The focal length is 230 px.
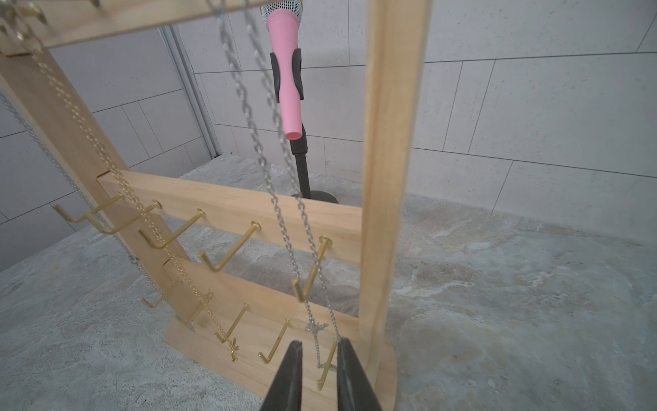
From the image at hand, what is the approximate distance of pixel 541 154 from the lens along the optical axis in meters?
0.32

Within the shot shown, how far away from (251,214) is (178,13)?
74 millimetres

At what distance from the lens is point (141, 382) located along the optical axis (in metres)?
0.24

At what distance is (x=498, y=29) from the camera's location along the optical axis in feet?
0.90

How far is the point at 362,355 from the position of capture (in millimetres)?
137

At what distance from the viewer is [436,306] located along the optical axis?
26.4 cm

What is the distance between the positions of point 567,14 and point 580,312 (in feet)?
0.97

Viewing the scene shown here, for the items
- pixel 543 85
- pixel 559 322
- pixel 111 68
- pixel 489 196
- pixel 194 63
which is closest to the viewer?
pixel 559 322

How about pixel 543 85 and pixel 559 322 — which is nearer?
pixel 559 322

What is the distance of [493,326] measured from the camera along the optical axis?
0.24 metres

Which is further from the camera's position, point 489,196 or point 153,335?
point 489,196

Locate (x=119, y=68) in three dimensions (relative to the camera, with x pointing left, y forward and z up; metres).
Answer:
(0.447, 0.520, 0.315)

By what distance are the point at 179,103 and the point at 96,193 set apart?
0.58m

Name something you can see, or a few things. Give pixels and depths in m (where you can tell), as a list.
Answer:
- pink microphone (286, 71): 0.262 m
- silver necklace (281, 228)
- jewelry display stand (384, 178): 0.069 m

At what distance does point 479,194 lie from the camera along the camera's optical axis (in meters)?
0.38

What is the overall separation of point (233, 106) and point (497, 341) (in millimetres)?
671

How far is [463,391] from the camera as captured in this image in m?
0.20

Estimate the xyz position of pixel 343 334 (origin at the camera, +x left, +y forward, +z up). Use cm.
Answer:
(-1.9, 17.1, -8.0)
